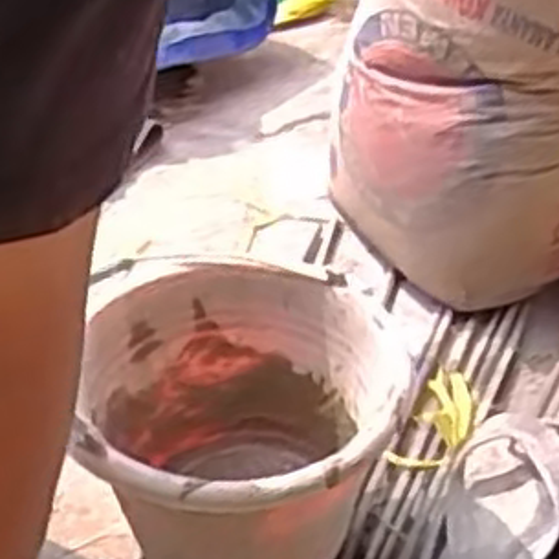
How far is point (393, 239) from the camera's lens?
49.31 inches

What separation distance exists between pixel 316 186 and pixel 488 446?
20.61 inches

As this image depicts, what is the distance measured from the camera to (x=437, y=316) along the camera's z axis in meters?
1.23

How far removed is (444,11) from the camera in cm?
107.5

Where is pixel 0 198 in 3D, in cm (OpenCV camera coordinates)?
(-6.5, -1.9, 27.3)

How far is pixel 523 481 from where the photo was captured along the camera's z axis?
3.311ft

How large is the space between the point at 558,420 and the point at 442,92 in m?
0.34

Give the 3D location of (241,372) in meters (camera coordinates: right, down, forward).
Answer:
(-0.034, 0.083, 1.035)

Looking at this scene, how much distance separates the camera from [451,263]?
122.8 centimetres

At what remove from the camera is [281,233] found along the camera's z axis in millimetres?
1343

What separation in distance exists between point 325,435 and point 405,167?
0.30m

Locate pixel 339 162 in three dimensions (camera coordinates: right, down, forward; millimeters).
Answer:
(68, -131, 1288)

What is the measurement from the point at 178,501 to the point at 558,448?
404 millimetres

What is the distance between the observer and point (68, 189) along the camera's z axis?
29.0cm

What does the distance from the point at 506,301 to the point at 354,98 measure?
0.897 ft

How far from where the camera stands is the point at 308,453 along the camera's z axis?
40.36 inches

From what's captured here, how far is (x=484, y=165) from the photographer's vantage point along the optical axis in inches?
43.97

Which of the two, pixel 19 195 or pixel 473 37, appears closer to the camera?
pixel 19 195

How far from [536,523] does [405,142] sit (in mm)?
399
